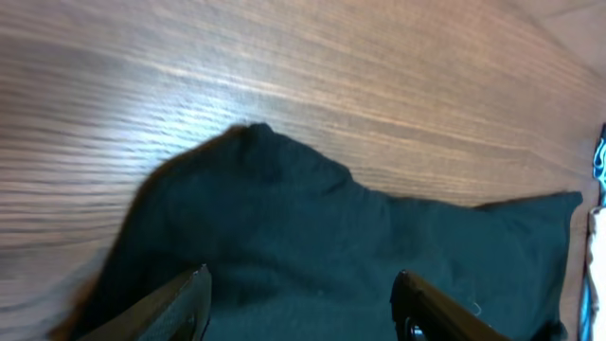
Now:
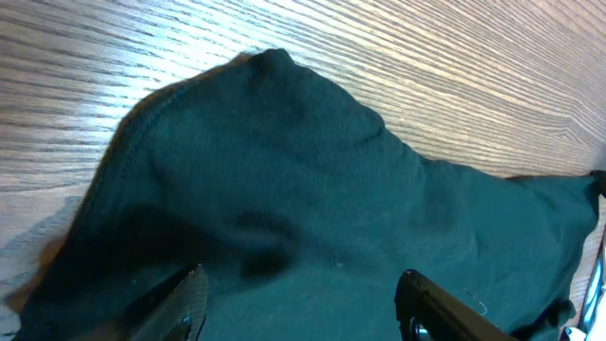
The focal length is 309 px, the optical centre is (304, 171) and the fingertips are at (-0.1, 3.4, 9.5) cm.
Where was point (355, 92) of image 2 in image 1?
[326, 146]
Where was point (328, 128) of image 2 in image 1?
[301, 182]
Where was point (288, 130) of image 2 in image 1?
[269, 185]
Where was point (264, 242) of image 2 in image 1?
[256, 277]
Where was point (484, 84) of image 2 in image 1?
[441, 129]
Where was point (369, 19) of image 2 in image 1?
[335, 89]
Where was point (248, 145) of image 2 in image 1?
[239, 199]
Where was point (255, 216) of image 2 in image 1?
[247, 256]
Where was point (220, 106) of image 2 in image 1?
[216, 170]
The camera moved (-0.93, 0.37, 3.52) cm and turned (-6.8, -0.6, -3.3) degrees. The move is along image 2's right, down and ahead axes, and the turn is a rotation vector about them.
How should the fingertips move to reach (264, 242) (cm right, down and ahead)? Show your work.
In image 1: (256, 277)
Lens distortion: small
Corrected for the turn = (256, 277) rotated by (6.8, 0.6, 3.3) degrees = (256, 235)
Shift in x = 256 − 264 = -8 px, too small to triangulate
Depth by eye ≈ 14.5 cm
Right of the camera = (x − centre x) × depth ÷ focal length = (264 − 304) × 14.5 ÷ 309 = -1.9 cm
Down from the camera = (y − centre y) × depth ÷ focal length = (242 − 171) × 14.5 ÷ 309 = 3.3 cm
Offset = (right, down, depth) − fingertips = (-1.9, 3.3, 14.5) − (-0.1, 3.4, 9.5) = (-1.8, -0.1, 5.0) cm
Between the fingers? no
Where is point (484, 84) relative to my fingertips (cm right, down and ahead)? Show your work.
In image 1: (441, 129)
Lens distortion: small
Corrected for the turn = (441, 129) rotated by (6.8, 0.6, 3.3) degrees = (451, 99)
Shift in x = 451 − 484 = -33 px
Pixels from centre = 451 − 304 = 147 px
Depth = (focal length × move right − pixels from centre × move ahead) ÷ shift = (309 × (-0.93) − 147 × 3.52) ÷ (-33) = (-287.37 − 517.44) ÷ (-33) = -804.81 ÷ (-33) = 24.4 cm
Right of the camera ≈ 14.4 cm
Down from the camera ≈ -6.9 cm
Offset = (right, down, depth) − fingertips = (14.4, -6.9, 24.4) − (-0.1, 3.4, 9.5) = (14.5, -10.3, 14.9) cm
Between the fingers? no
